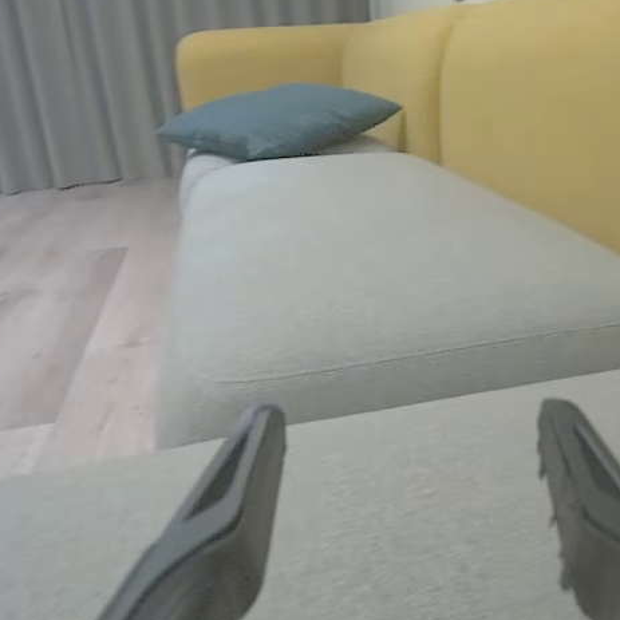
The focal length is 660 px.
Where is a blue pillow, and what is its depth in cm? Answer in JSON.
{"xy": [280, 118], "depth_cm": 158.6}
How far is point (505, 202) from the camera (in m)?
1.04
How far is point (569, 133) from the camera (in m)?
0.98
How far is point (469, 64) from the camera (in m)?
1.35
